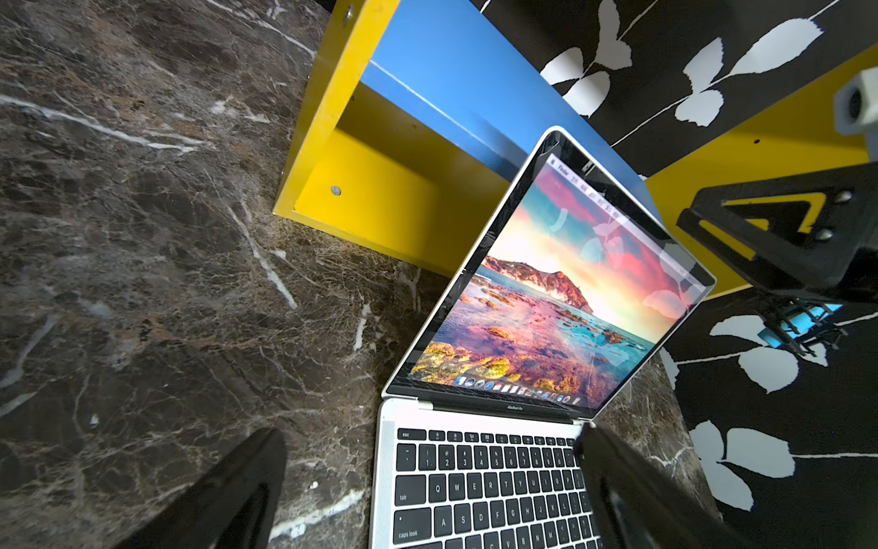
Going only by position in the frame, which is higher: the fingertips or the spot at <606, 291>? In the frame, the spot at <606, 291> appears higher than the fingertips.
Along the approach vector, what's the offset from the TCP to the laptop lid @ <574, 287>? 14.1cm forward.
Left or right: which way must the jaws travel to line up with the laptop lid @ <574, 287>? For the laptop lid @ <574, 287>, it's right.
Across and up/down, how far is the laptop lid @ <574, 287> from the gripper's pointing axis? Move the gripper 11.0cm right and 3.1cm down.
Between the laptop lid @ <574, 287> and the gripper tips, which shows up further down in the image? The gripper tips are further down in the image.
